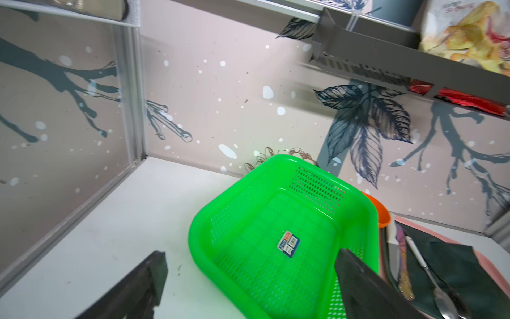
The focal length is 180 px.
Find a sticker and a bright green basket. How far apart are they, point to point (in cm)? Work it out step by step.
Sticker: at (289, 242), depth ≈ 38.9 cm
Bright green basket: at (289, 196), depth ≈ 50.9 cm
Offset in the image plane ≈ 7.2 cm
Depth offset = 50.9 - 38.9 = 12.0 cm
Distance = √(offset in the image plane² + depth offset²) = √(7.2² + 12.0²) = 14.0 cm
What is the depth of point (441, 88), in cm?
30.0
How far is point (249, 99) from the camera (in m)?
0.496
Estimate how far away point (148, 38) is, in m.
0.437
